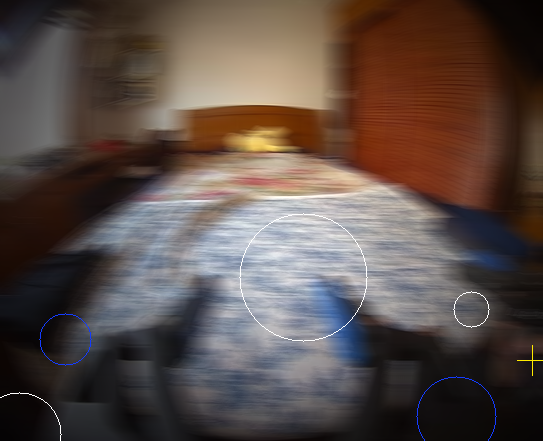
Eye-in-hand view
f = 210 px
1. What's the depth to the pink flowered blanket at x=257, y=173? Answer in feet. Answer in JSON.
{"answer_ft": 4.6}
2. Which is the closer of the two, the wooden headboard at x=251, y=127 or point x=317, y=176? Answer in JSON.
{"answer": "point x=317, y=176"}
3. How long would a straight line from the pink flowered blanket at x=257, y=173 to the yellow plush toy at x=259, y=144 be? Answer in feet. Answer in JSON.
{"answer_ft": 1.6}
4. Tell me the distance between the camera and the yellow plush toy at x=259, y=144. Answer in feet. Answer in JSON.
{"answer_ft": 5.7}
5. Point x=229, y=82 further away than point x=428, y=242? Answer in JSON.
{"answer": true}
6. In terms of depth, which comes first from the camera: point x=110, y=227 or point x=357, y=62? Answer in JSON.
{"answer": "point x=110, y=227"}
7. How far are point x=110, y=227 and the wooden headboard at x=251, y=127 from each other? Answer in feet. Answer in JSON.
{"answer_ft": 5.3}
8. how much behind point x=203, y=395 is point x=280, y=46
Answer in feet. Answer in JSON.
{"answer_ft": 4.6}
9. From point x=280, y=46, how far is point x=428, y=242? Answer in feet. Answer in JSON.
{"answer_ft": 7.3}
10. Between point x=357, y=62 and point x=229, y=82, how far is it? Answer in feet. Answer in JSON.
{"answer_ft": 4.1}
